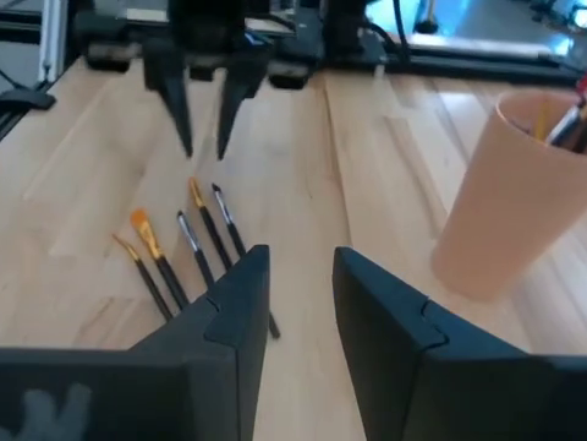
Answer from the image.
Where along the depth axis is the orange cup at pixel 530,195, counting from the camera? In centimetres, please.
22.7 cm
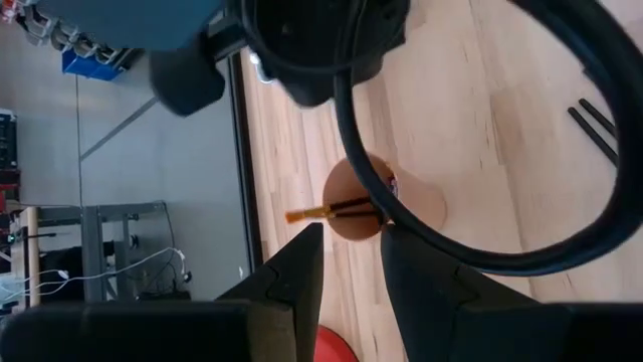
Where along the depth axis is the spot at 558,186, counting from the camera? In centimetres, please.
28.9 cm
